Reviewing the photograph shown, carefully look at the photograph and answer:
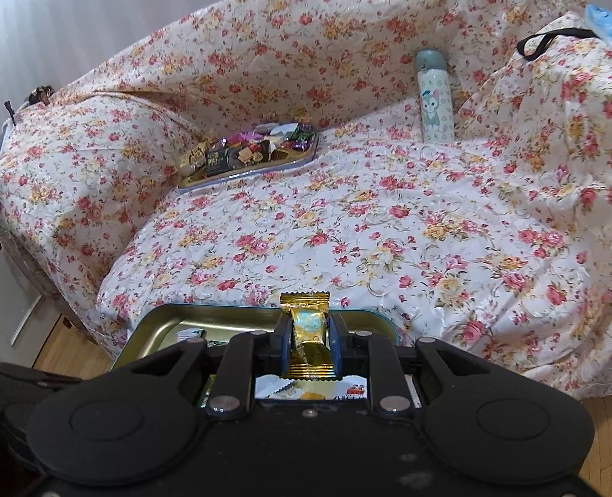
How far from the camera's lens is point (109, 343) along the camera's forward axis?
0.41 metres

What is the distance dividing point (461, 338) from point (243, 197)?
16.90 inches

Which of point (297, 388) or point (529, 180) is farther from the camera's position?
point (529, 180)

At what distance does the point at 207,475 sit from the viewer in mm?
36

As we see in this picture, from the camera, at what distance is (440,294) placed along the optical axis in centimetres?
26.1

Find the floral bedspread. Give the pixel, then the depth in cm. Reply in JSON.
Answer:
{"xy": [343, 228], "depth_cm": 38.0}

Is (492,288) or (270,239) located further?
(270,239)

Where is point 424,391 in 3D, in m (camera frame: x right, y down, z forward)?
(0.034, 0.042, 0.072)

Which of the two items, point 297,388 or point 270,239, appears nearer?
point 297,388

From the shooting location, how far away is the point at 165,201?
61.1 cm

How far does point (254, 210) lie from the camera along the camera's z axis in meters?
0.47

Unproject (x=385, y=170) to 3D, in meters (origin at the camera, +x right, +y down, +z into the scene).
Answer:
(0.134, -0.132, 0.470)

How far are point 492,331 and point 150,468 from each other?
0.925 feet

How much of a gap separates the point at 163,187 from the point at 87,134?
0.24m

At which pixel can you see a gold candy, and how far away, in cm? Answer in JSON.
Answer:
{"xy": [308, 329], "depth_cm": 13.6}

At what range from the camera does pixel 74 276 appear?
0.42 m

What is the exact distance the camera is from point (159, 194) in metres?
0.63

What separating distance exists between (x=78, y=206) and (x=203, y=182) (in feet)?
0.88

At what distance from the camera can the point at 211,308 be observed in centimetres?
33.0

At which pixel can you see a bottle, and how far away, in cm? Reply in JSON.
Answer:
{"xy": [437, 99], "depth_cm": 46.4}
